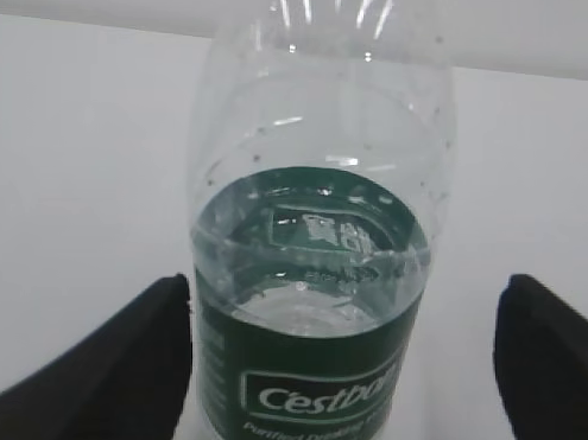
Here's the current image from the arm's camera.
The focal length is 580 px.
- What depth does the camera see the bottle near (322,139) at?
- The camera is 32 centimeters from the bottle.
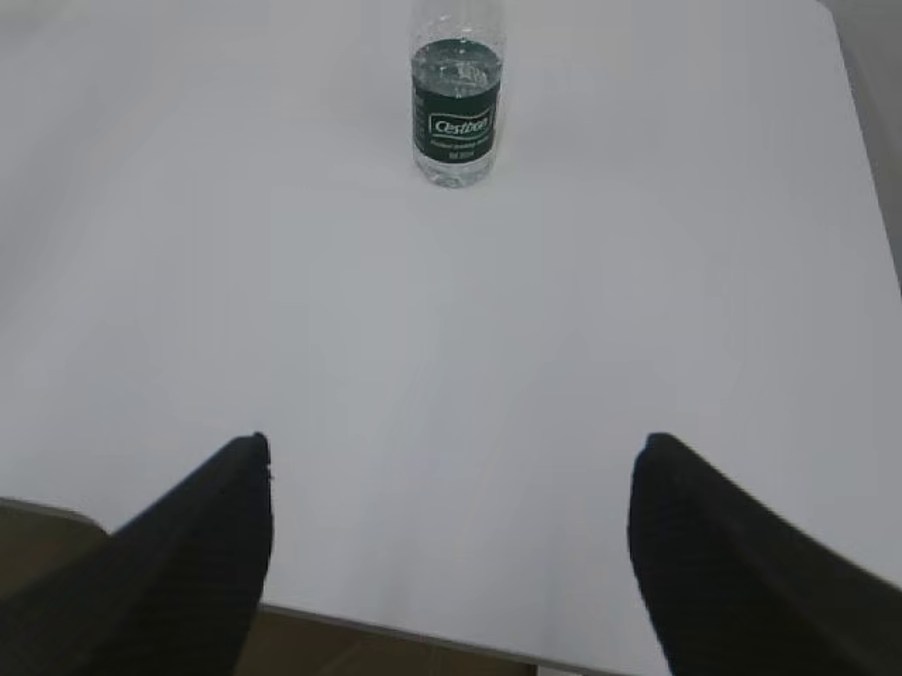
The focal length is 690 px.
- What depth does the camera see the bottle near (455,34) at?
- The camera is 41 centimeters from the bottle.
